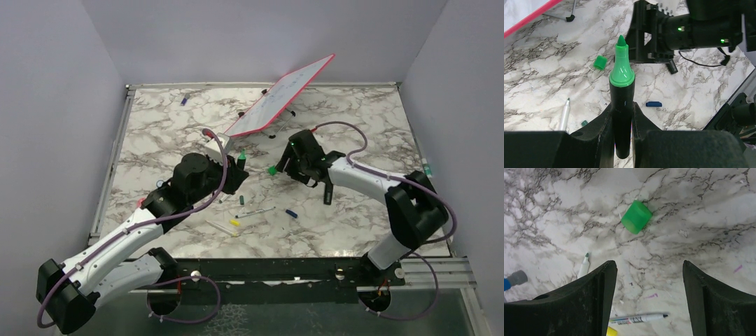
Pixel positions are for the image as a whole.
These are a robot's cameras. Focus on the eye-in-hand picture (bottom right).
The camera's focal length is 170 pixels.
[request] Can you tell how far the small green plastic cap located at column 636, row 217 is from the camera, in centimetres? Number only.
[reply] 19
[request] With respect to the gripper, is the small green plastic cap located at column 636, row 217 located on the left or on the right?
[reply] left
